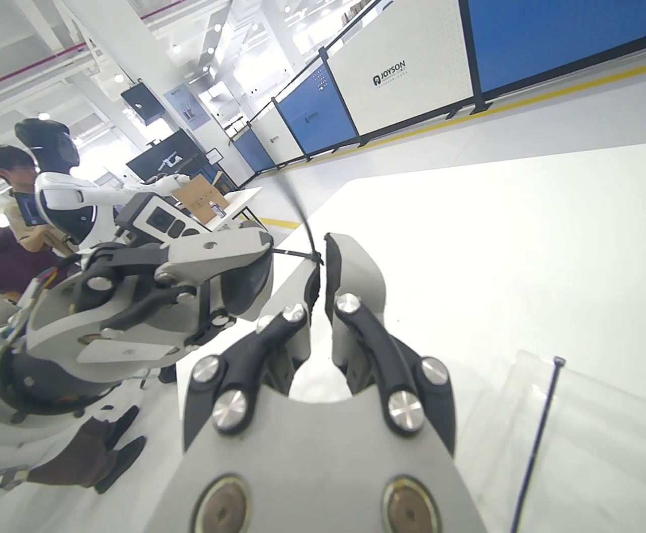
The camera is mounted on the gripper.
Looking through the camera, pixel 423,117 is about 2.27 m away.
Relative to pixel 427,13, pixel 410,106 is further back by 0.56 m.
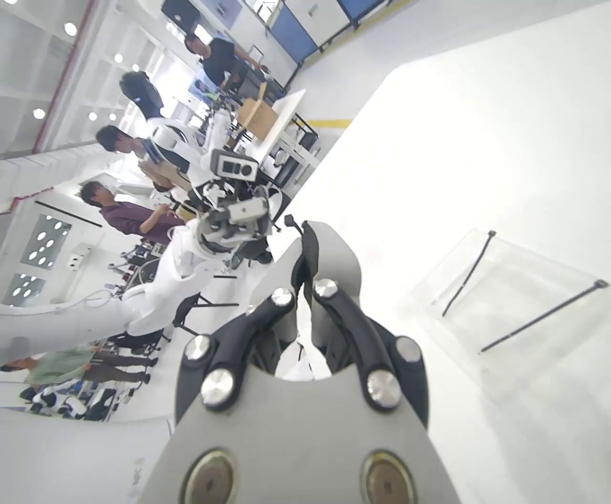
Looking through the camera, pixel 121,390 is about 4.37 m away.
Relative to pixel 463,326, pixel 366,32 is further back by 2.30 m.
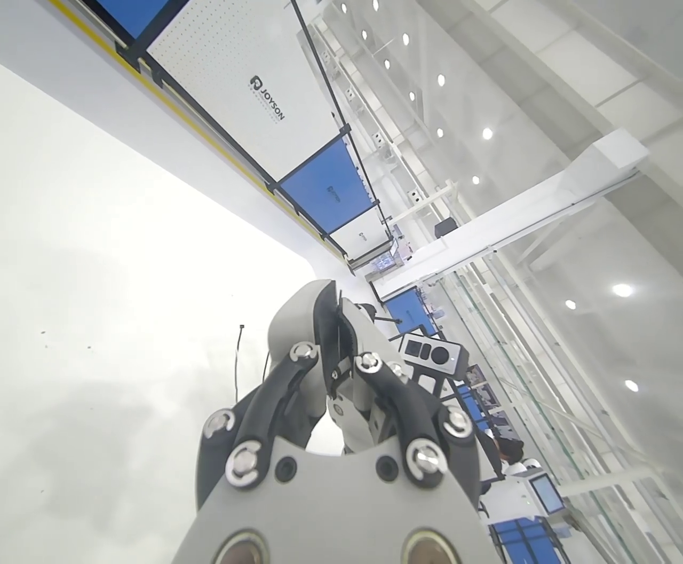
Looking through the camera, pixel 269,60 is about 1.55 m away.
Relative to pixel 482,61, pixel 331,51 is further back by 1.85 m.
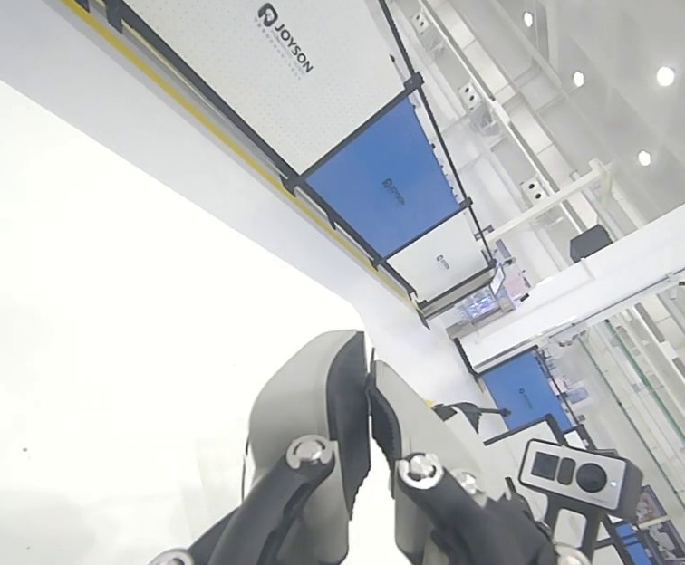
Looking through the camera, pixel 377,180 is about 2.74 m away.
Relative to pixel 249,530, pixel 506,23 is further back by 5.62 m.
